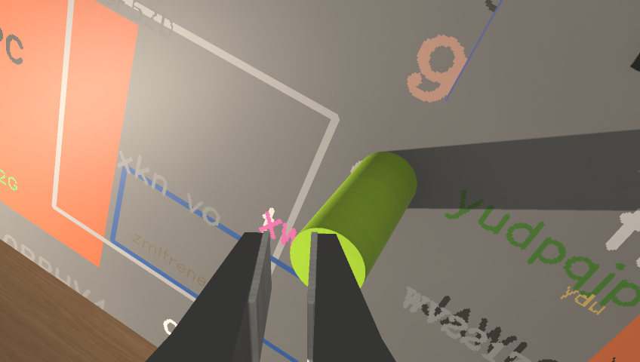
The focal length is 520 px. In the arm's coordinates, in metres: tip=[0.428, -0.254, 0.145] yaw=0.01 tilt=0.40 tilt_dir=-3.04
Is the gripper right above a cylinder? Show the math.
Cylinder: pixel (361, 213)
Going straight down, the gripper lands at: (415, 110)
Error right in the image ≈ -0.004 m
Error up in the image ≈ -0.023 m
Image right, in the arm's axes = (cos(yaw), sin(yaw)) = (cos(0.01), sin(0.01)) = (1.000, 0.010)
Image up, in the arm's axes = (-sin(yaw), cos(yaw)) = (-0.010, 1.000)
Move = error right × image right + error up × image up = -0.004 × (1.000, 0.010) + (-0.023) × (-0.010, 1.000) = (-0.004, -0.023) m
New position = tip + move = (0.428, -0.254) + (-0.004, -0.023) = (0.424, -0.277) m
Length of the move = √((-0.004)² + (-0.023)²) = 0.023 m
Lined up (within 0.02 m)? 0.023 ≥ 0.02, so no
